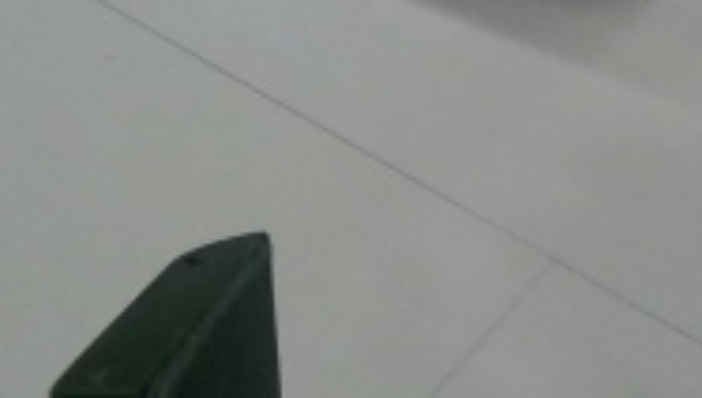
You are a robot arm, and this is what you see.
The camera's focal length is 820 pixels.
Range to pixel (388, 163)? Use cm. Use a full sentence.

Relative to the camera, pixel (388, 163) sits at a depth of 19.4 centimetres.

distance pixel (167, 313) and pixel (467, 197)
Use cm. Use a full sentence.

Taking depth into account, pixel (167, 313) and pixel (467, 197) are 10.8 centimetres apart.

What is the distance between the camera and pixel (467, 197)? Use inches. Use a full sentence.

From the viewpoint of this photo, pixel (467, 197) is 7.1 inches away.

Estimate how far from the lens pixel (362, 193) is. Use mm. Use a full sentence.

From the lens, pixel (362, 193) is about 191 millimetres away.

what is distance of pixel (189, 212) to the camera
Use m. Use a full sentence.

Pixel (189, 212) sits 0.202 metres from the camera.

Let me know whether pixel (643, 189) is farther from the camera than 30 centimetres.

No

